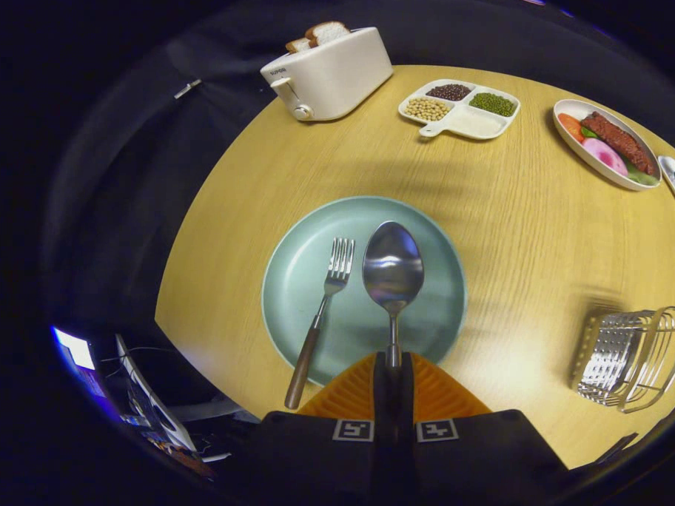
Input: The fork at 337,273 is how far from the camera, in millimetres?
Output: Its depth is about 245 mm.
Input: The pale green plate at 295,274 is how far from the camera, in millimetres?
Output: Its depth is about 263 mm.
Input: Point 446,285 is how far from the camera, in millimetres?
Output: Its depth is about 194 mm.
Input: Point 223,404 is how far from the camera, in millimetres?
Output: Its depth is about 908 mm.
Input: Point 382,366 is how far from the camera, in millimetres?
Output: Its depth is about 116 mm.
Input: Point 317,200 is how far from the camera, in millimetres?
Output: Its depth is about 301 mm.
